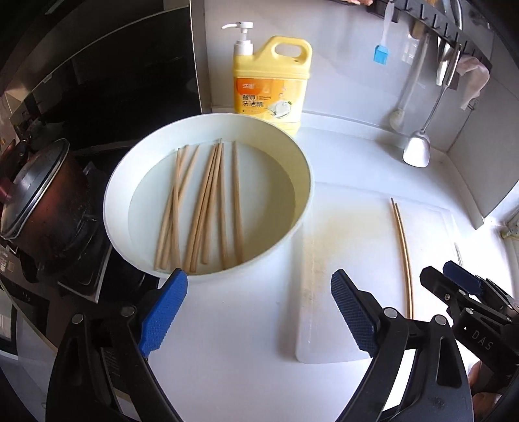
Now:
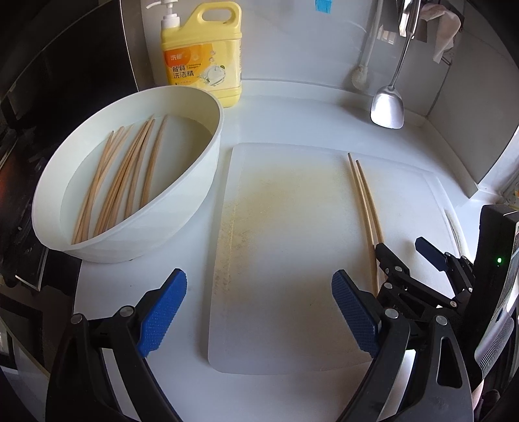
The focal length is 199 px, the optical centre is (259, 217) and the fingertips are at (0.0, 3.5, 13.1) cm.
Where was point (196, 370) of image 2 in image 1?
[275, 367]
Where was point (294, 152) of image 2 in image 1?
[351, 194]
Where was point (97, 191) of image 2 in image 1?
[179, 210]
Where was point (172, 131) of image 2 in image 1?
[244, 159]
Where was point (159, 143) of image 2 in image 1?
[237, 170]
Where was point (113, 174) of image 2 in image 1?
[194, 195]
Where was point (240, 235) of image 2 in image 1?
[318, 263]
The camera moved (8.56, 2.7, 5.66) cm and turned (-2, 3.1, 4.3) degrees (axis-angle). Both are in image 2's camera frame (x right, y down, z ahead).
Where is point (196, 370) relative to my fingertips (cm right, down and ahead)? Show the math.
Match in image 1: (275, 367)
Lens distortion: too large to triangulate
Depth by eye: about 13.1 cm
Right of the camera: about -5.6 cm
Down from the camera: about 13.6 cm
Offset = (right, down, depth) - fingertips = (-5.6, 13.6, 13.1) - (0.0, 3.5, 13.1) = (-5.6, 10.1, 0.0) cm
Between the fingers? no
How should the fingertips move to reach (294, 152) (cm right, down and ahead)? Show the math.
Match in image 1: (351, 194)
Lens distortion: too large to triangulate
Depth by eye: about 26.0 cm
Right of the camera: about 4.8 cm
Down from the camera: about -8.8 cm
Offset = (right, down, depth) - fingertips = (4.8, -8.8, 26.0) - (0.0, 3.5, 13.1) = (4.8, -12.3, 12.9) cm
Between the fingers? no
